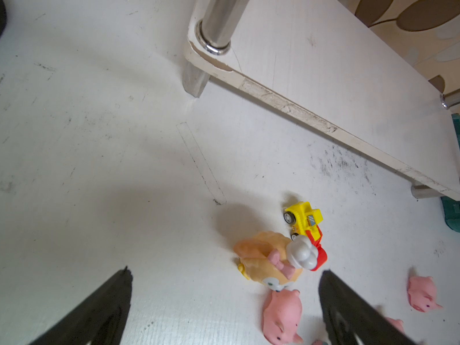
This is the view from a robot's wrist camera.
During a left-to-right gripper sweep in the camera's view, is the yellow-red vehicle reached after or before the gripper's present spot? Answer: after
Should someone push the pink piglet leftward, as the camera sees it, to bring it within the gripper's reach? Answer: yes
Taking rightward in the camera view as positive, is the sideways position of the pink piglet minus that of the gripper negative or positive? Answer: positive
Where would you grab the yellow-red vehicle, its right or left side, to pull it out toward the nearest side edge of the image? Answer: right
